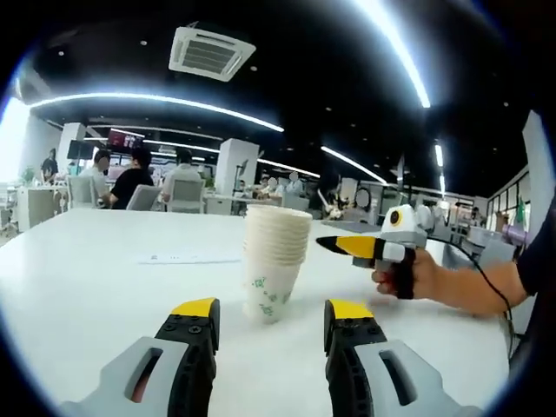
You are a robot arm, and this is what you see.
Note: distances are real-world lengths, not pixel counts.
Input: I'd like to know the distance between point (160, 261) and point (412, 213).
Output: 447 mm
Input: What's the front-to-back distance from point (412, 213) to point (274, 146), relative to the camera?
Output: 5392 mm
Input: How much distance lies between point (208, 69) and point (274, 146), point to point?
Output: 3939 mm
